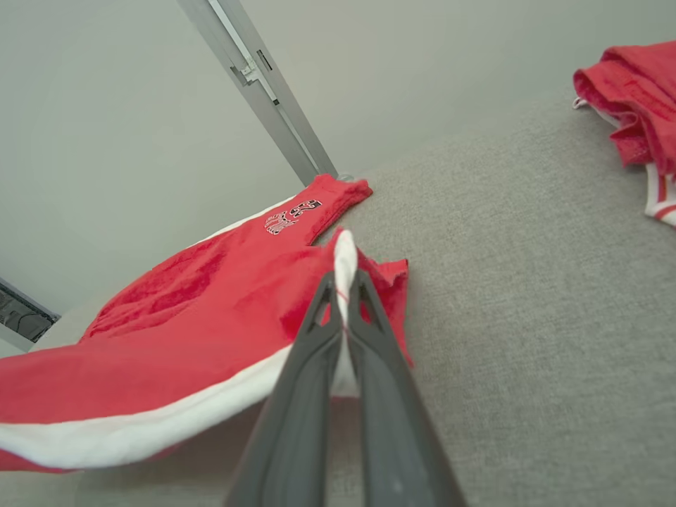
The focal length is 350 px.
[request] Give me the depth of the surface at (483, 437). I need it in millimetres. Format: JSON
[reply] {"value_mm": 144}
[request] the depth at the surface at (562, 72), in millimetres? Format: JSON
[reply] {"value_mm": 551}
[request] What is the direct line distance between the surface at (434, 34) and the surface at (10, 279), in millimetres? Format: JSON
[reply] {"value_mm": 1281}
